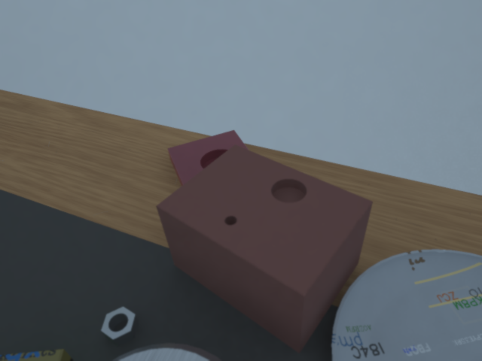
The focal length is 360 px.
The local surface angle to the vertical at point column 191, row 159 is 90 degrees.
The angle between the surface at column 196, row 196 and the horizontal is 0 degrees.
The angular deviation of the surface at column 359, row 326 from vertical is 69 degrees.
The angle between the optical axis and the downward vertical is 49 degrees.
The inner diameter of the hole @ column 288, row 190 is 0.8 in.
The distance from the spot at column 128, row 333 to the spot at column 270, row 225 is 3.8 in.
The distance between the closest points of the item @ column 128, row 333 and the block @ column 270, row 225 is 1.5 in.
